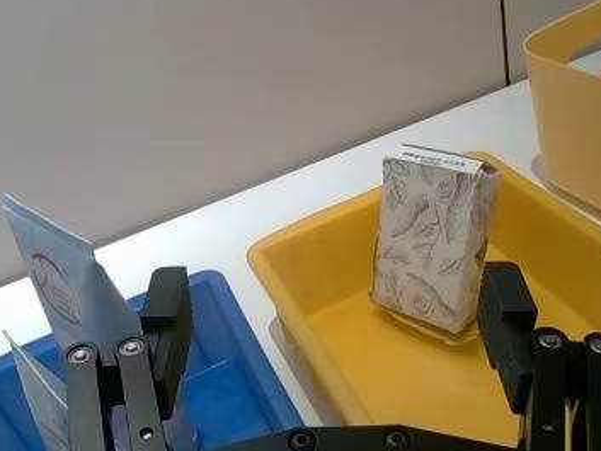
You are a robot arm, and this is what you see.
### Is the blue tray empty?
No, it has pouches in it.

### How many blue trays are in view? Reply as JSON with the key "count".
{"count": 1}

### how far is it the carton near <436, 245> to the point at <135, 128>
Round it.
0.28 m

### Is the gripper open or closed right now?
The gripper is open, with its fingers spread wide apart.

